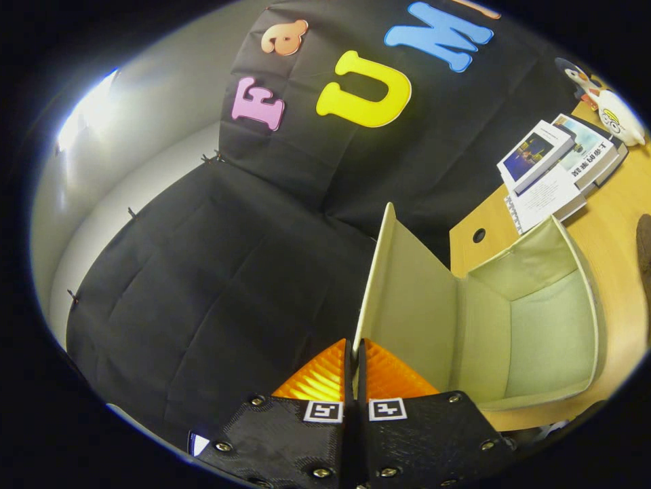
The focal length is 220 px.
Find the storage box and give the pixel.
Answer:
(553,339)

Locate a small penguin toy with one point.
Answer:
[607,105]

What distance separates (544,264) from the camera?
0.728 feet

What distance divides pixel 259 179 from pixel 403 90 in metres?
0.80

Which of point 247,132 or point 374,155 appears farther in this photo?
point 247,132

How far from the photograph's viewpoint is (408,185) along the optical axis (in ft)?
2.57

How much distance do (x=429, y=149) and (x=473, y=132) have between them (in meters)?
0.18

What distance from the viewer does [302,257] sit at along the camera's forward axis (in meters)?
0.88

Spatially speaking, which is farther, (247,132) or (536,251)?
(247,132)

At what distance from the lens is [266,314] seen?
0.71m

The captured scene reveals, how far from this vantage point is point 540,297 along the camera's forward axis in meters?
0.25

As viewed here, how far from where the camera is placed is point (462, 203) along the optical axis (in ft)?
2.37

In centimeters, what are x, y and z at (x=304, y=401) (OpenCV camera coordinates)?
(-1.1, 6.9, 6.5)

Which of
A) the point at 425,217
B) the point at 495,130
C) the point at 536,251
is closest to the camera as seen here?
the point at 536,251

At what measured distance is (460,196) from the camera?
70.8 cm

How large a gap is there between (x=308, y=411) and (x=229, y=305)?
72.6 cm

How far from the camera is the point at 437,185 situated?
2.387ft

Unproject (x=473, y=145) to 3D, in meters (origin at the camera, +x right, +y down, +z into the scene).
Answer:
(0.477, -0.392, 0.553)

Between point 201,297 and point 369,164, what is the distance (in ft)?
2.71

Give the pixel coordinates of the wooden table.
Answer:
[620,204]
